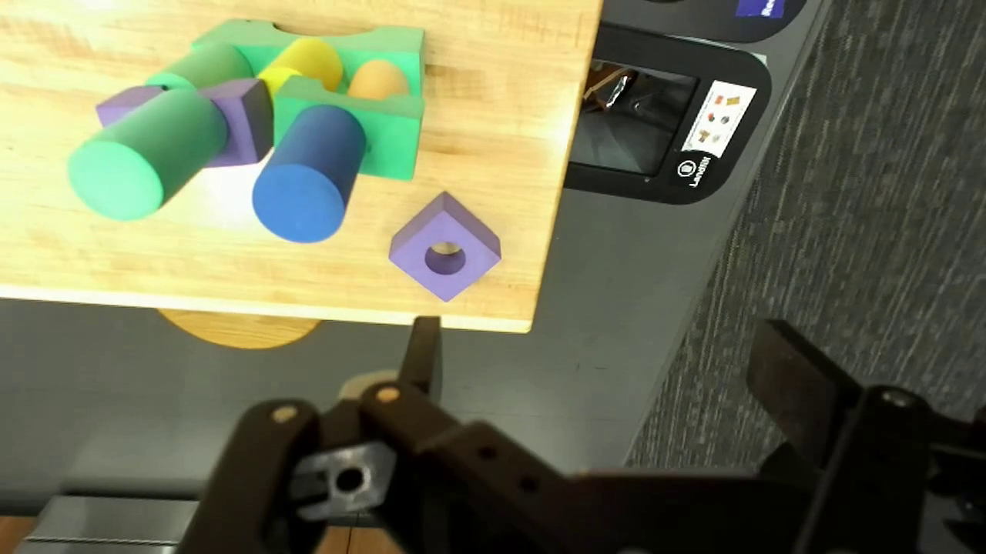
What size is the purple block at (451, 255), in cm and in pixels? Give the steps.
Real span ≈ 8.2 cm
Edge pixels: (413, 218), (476, 280)
Span in the image = √((476 - 413)² + (280 - 218)²) = 88 px
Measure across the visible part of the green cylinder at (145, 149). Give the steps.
Real span ≈ 3.8 cm
Edge pixels: (123, 119), (177, 191)
Span in the image = √((177 - 123)² + (191 - 119)²) = 90 px
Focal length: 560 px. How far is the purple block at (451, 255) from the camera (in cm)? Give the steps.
Depth = focal length · real span / span in the image = 560 · 8.2 / 88 = 52.2 cm
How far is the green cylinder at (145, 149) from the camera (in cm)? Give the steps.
Depth = focal length · real span / span in the image = 560 · 3.8 / 90 = 23.6 cm
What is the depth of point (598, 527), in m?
0.072
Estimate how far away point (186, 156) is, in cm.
24.6
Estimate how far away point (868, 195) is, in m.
1.665
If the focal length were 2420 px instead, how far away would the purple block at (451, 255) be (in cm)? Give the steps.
Depth = focal length · real span / span in the image = 2420 · 8.2 / 88 = 225.5 cm
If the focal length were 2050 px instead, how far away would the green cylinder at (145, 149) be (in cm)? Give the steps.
Depth = focal length · real span / span in the image = 2050 · 3.8 / 90 = 86.6 cm
